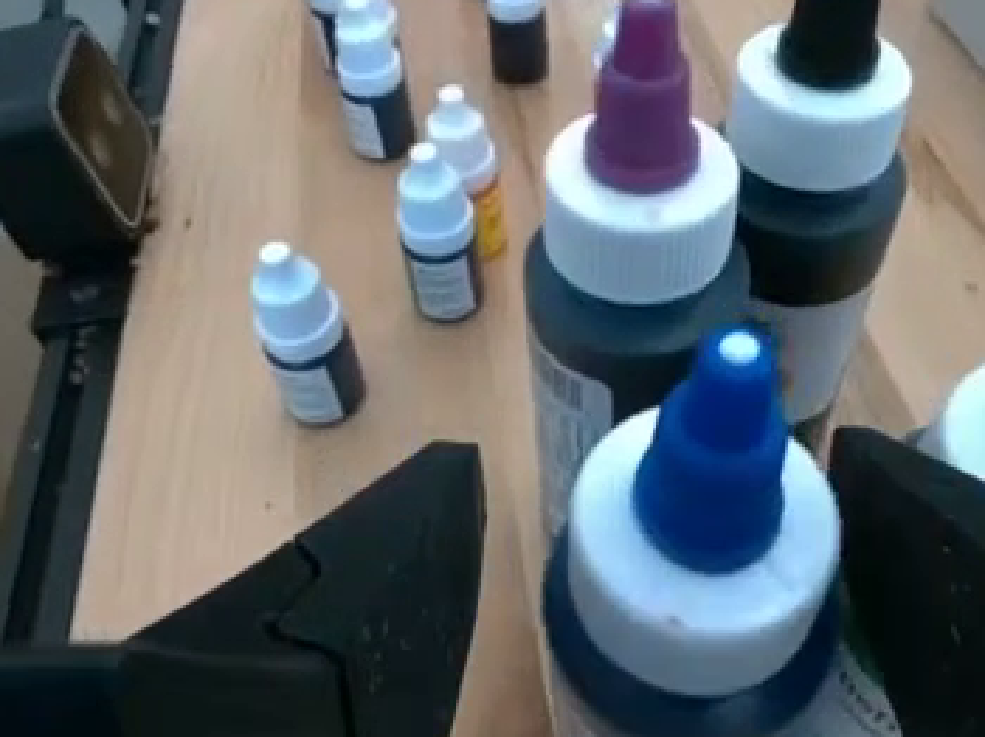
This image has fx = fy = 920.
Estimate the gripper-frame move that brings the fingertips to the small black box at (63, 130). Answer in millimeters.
Left 132 millimetres, then up 19 millimetres, then forward 121 millimetres.
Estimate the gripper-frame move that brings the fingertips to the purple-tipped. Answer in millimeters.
Left 2 millimetres, then up 24 millimetres, then forward 21 millimetres.
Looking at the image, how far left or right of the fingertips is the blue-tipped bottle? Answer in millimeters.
Right 2 millimetres.
